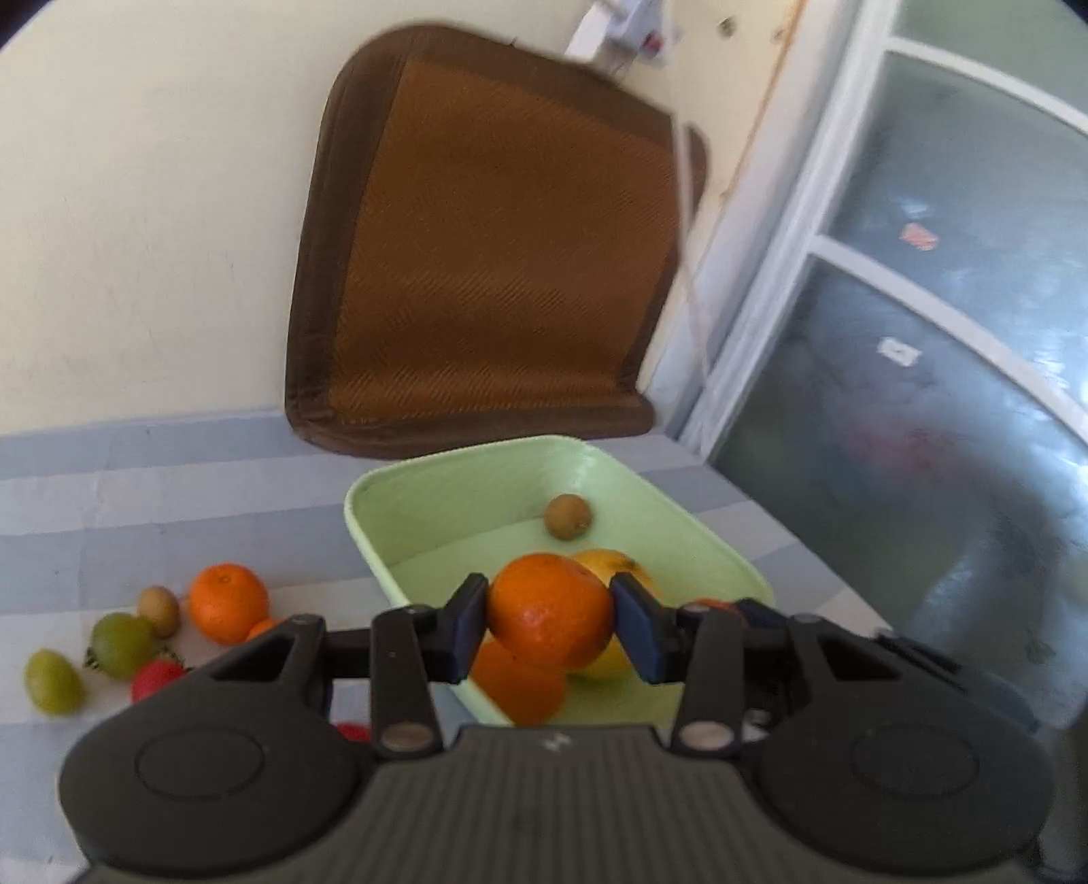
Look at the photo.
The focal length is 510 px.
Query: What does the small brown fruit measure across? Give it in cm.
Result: about 3.1 centimeters
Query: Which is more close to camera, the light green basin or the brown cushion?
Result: the light green basin
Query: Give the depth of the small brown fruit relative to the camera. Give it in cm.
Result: about 30.5 centimeters
